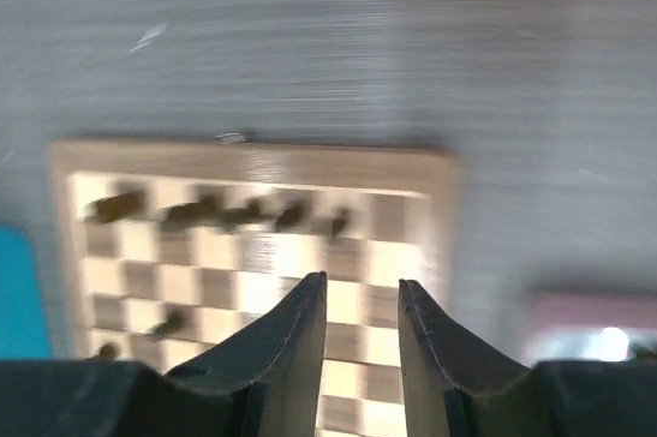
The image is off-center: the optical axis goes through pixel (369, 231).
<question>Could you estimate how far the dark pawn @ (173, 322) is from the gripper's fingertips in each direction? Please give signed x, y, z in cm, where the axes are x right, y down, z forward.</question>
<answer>[-13.6, 4.7, 18.2]</answer>
